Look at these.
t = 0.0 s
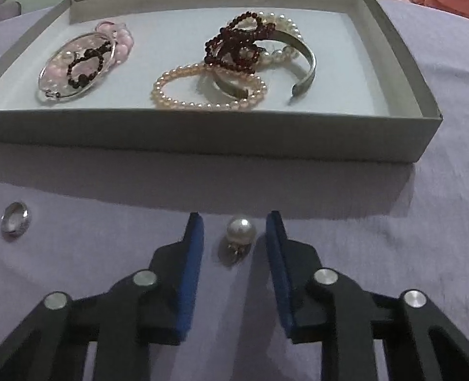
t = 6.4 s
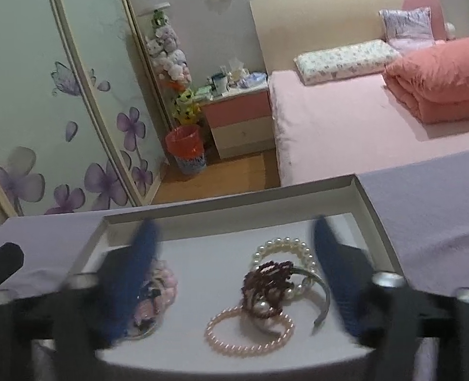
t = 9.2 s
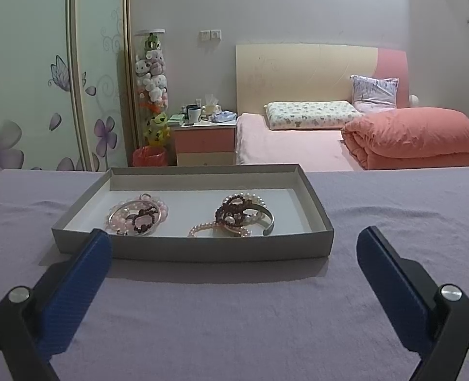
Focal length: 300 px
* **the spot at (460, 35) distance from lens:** 194.6 centimetres
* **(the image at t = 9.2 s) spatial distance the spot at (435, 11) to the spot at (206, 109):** 229.9 centimetres
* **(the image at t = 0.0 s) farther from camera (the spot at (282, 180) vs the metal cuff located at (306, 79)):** the metal cuff located at (306, 79)
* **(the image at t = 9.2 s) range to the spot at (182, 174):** 49.3 centimetres
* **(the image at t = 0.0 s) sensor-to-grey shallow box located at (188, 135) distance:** 14.2 centimetres
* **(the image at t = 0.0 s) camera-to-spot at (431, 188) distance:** 13.5 centimetres
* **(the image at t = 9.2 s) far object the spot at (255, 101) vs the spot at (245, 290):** the spot at (255, 101)
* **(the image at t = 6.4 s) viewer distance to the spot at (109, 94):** 159.1 centimetres
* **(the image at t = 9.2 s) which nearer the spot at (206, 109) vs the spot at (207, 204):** the spot at (207, 204)
